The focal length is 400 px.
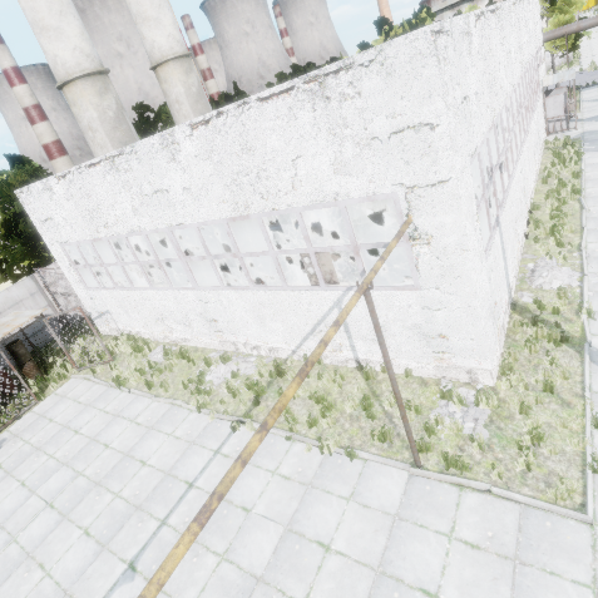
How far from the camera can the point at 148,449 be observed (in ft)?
39.6

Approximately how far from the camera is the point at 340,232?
53.5ft

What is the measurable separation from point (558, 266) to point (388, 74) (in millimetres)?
9580

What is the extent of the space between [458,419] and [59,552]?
9876mm

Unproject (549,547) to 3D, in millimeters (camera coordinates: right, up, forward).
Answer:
(4017, -3951, 7153)

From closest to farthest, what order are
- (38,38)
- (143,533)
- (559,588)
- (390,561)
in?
(559,588), (390,561), (143,533), (38,38)

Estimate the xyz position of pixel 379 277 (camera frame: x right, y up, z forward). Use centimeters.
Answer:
(316, 93, 1621)

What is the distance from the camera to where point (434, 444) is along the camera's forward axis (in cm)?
907

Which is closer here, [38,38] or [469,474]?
[469,474]

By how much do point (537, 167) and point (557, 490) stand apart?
56.7 ft

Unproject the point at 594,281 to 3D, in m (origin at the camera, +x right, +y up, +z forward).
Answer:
(8.57, 0.59, 12.19)

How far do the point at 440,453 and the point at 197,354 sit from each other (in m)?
9.78

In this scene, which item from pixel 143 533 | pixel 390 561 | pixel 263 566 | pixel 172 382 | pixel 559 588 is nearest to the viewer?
pixel 559 588

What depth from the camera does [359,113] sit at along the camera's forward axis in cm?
783

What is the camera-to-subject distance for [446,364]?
34.4 feet

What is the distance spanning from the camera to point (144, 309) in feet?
55.3

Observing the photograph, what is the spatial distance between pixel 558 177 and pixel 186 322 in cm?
1748

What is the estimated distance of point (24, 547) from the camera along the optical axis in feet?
34.3

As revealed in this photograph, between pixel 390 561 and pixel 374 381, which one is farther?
pixel 374 381

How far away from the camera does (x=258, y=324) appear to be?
13438 mm

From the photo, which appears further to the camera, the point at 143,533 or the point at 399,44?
the point at 143,533

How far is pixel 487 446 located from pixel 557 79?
2410 centimetres

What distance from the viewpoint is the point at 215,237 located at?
19898 millimetres
